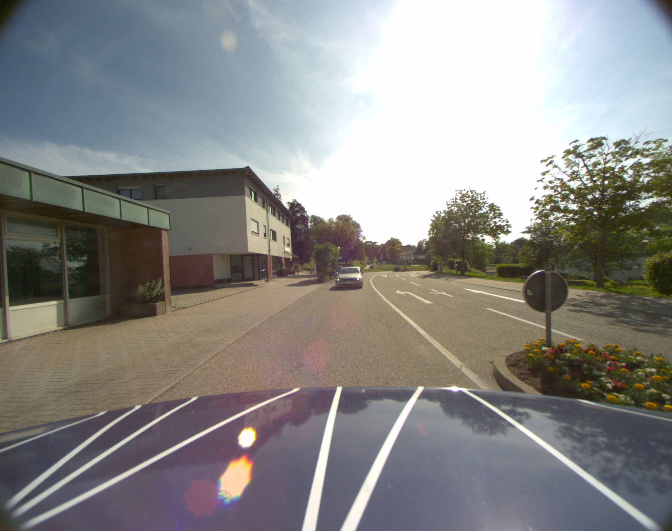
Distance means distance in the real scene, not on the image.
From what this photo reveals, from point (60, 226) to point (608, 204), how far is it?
19.0m

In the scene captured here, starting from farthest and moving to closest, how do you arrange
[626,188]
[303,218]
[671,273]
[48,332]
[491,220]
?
[303,218] > [491,220] > [671,273] > [626,188] > [48,332]

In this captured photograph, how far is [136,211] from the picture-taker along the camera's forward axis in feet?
23.6

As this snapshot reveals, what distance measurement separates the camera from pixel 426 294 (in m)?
12.3

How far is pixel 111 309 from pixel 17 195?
4.19 meters

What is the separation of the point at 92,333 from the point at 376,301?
918cm

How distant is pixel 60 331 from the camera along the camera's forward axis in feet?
20.4

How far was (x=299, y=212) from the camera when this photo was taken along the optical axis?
55350 mm

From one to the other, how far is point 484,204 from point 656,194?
82.8 feet

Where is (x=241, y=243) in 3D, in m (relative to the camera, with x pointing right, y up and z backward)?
(-7.43, 1.76, -19.13)

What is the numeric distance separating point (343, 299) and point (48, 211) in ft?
30.5

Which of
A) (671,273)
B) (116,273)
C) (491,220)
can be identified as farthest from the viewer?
(491,220)

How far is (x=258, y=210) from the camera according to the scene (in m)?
22.1

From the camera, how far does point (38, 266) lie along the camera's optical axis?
6.29 metres

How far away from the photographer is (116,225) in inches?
257

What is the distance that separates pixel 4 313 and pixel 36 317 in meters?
0.61

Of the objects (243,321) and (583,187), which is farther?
(583,187)

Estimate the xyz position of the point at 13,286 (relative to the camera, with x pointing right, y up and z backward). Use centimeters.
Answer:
(-758, -49, -578)

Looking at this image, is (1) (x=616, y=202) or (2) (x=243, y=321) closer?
(2) (x=243, y=321)

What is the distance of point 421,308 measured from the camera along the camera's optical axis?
8677 millimetres

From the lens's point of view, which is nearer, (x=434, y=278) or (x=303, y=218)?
(x=434, y=278)

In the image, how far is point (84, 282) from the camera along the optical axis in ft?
24.1

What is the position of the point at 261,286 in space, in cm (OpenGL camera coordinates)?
(-592, -171, -1930)
